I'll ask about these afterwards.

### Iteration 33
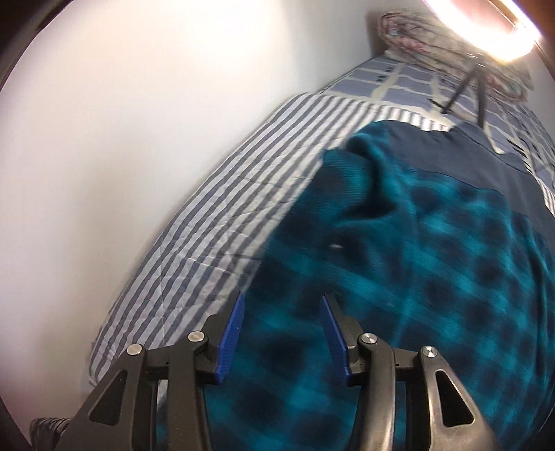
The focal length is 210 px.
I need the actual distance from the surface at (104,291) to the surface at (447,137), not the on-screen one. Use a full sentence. The surface at (104,291) and the surface at (447,137) sit about 0.641 m from each other.
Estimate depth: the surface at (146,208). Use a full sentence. The distance from the camera to the surface at (146,208) is 0.279 m.
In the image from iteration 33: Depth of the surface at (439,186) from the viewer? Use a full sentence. The z-distance from the camera to the surface at (439,186) is 0.203 m.

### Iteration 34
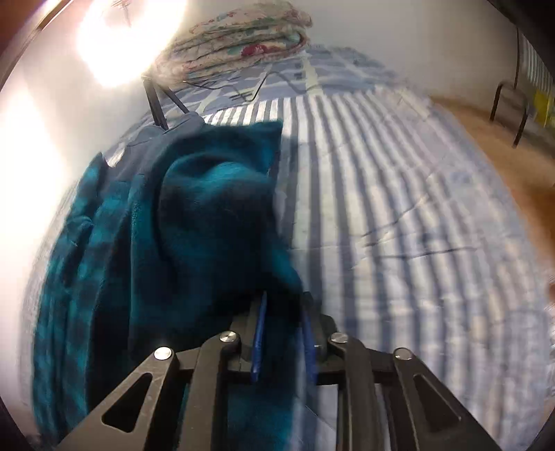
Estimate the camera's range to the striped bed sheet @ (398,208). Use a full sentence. From where the picture was taken, the striped bed sheet @ (398,208) is about 0.162 m away.
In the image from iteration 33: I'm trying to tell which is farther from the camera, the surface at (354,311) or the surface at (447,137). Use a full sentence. Between the surface at (354,311) and the surface at (447,137), the greater distance from the camera belongs to the surface at (447,137).
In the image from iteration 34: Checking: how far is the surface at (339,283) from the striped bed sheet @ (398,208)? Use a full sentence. Going straight from the surface at (339,283) to the striped bed sheet @ (398,208) covers 0.086 m.

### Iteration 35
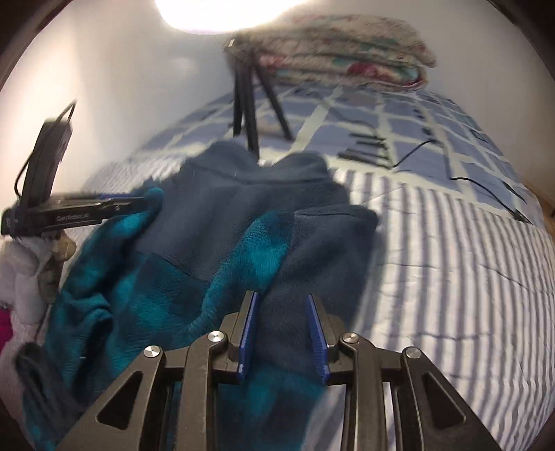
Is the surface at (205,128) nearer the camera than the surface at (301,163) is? nope
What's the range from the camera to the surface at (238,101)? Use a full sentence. The surface at (238,101) sits 0.299 m from the camera.
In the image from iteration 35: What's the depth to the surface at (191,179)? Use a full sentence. The surface at (191,179) sits 0.234 m from the camera.
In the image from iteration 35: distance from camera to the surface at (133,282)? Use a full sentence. The surface at (133,282) has a depth from the camera of 0.159 m.
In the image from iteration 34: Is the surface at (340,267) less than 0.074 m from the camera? nope
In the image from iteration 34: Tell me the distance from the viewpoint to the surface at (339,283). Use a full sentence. The depth at the surface at (339,283) is 0.140 m.
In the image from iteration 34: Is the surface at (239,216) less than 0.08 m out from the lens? nope
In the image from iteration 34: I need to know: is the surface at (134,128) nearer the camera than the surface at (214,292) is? nope
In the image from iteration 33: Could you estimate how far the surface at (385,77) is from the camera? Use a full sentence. Looking through the camera, the surface at (385,77) is about 0.458 m away.
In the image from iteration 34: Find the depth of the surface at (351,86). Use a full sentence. The camera sees the surface at (351,86) at a depth of 0.352 m.
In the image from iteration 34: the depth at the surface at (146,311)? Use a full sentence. The surface at (146,311) has a depth from the camera of 0.105 m.
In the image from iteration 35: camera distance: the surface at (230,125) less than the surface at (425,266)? nope
